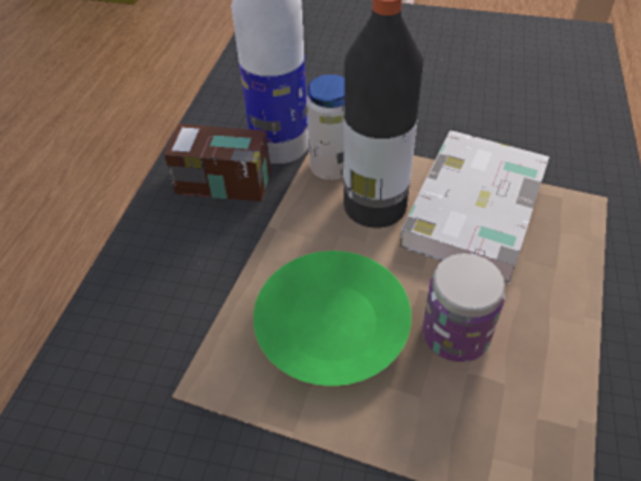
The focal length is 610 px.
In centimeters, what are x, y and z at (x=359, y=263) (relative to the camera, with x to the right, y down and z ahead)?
(4.8, 2.8, 75.2)

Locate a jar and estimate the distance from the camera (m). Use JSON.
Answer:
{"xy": [325, 125], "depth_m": 0.793}

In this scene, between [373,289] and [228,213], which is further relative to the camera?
[228,213]

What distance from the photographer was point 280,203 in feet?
2.78

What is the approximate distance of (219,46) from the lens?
7.789 feet

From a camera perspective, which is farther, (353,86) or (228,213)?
(228,213)

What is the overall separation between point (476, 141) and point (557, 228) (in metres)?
0.17

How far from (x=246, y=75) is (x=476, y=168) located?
33.7 centimetres

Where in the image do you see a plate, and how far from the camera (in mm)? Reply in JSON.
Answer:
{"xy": [331, 318], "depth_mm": 721}

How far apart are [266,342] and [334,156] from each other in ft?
0.93

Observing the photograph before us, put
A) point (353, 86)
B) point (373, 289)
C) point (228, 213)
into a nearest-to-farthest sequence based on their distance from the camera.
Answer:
1. point (353, 86)
2. point (373, 289)
3. point (228, 213)

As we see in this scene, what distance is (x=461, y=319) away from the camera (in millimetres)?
620

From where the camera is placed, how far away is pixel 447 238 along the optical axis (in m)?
0.75

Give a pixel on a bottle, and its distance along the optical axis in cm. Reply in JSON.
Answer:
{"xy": [272, 54], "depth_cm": 76.1}

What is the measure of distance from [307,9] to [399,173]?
0.60 meters

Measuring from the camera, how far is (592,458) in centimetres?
61.2

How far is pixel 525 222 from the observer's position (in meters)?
0.77

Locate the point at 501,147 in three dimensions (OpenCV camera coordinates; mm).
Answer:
(258, -133, 860)

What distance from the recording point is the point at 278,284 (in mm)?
737

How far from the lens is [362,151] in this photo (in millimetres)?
719
